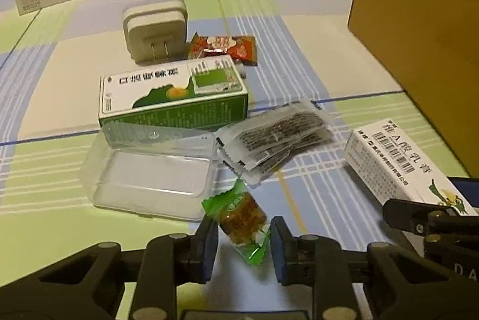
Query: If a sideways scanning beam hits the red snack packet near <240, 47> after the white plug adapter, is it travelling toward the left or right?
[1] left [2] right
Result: 2
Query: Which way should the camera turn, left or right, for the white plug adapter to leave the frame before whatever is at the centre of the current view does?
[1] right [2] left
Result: 1
